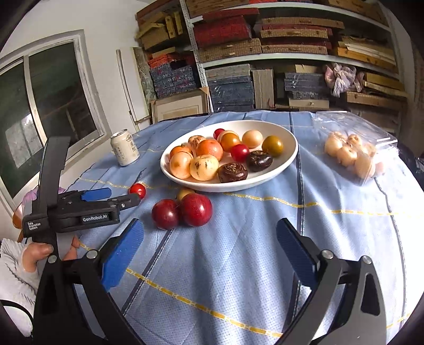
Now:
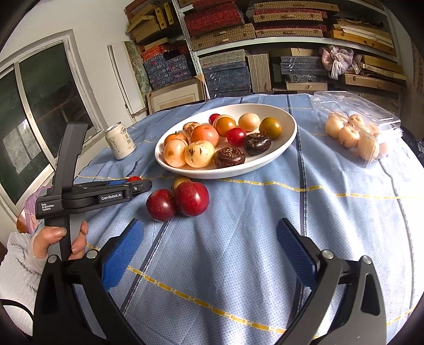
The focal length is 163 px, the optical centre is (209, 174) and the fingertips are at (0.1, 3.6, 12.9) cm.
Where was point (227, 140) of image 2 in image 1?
[231, 155]
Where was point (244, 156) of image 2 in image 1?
[246, 172]
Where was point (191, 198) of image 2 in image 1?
[196, 209]
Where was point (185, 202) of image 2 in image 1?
[189, 213]
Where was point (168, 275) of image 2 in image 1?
[170, 280]
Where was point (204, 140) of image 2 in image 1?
[209, 155]
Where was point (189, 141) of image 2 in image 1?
[194, 154]
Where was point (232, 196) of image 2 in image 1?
[234, 209]
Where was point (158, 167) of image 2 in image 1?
[163, 177]
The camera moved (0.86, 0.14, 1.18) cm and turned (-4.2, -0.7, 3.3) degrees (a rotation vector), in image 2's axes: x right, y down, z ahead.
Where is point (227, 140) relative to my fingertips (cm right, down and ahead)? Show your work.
Match in image 1: (231, 155)
Lens distortion: small
With the camera's turn undone = (231, 155) rotated by (4.2, 0.7, -3.3) degrees = (232, 141)
Disparity in x = 232 − 227 = 5 px, too small to triangulate
Depth by eye ≈ 27.3 cm
Right of the camera ≈ 3.1 cm
Down from the camera ≈ -5.9 cm
Offset = (right, down, depth) − fingertips = (3.1, -5.9, 27.3) − (0.1, 3.6, 12.9) = (3.0, -9.5, 14.4) cm
Would closing now pinch that exact spot? no
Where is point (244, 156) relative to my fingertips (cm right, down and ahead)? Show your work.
Match in image 1: (246, 172)
Lens distortion: small
With the camera's turn undone = (246, 172) rotated by (4.2, 0.7, -3.3) degrees = (248, 158)
Disparity in x = 248 − 244 = 4 px, too small to triangulate
Depth by eye ≈ 22.1 cm
Right of the camera = (x − centre x) × depth / focal length = (244 − 209) × 22.1 / 163 = 4.7 cm
Down from the camera = (y − centre y) × depth / focal length = (156 − 174) × 22.1 / 163 = -2.4 cm
Offset = (right, down, depth) − fingertips = (4.7, -2.4, 22.1) − (0.1, 3.6, 12.9) = (4.6, -6.0, 9.2) cm
Would closing now pinch that exact spot? no
